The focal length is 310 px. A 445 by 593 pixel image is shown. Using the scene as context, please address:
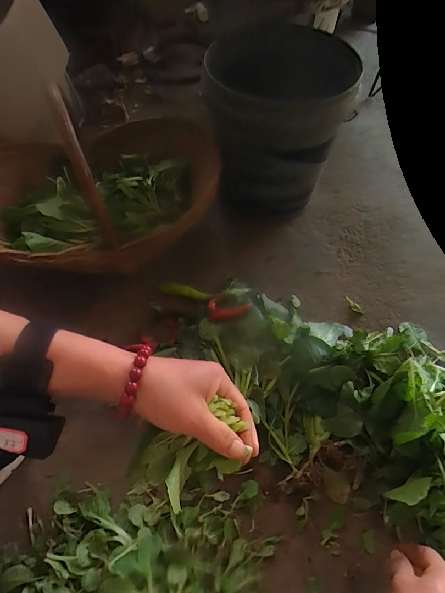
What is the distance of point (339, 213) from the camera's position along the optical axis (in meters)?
0.695

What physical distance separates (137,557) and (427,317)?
23.48 inches

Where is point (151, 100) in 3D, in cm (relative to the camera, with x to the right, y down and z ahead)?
(-22.5, -62.2, 97.7)

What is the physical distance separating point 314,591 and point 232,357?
311 mm

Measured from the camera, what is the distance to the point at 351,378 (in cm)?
43.3

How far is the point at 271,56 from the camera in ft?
1.993

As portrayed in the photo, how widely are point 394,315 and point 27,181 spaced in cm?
76.3

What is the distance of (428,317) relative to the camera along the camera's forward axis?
57.2 cm

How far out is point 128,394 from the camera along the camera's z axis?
22.8 cm

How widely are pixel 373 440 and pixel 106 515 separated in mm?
382

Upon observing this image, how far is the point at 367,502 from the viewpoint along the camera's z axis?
433 millimetres

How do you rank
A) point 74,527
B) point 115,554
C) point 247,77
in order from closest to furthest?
point 115,554 → point 74,527 → point 247,77

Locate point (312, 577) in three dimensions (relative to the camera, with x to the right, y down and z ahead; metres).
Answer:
(0.117, 0.365, 0.400)

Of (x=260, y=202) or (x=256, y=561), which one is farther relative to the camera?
(x=260, y=202)

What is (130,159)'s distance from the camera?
578 millimetres

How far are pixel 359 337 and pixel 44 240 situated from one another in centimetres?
50.1

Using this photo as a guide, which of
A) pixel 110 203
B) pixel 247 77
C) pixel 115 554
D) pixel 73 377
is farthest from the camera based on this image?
pixel 247 77

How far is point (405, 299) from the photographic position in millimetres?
587

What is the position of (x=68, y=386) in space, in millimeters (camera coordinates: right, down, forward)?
(-114, 67, 228)

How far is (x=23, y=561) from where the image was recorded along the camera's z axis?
0.402m

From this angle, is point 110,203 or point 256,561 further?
point 110,203

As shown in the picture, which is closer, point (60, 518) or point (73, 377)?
point (73, 377)
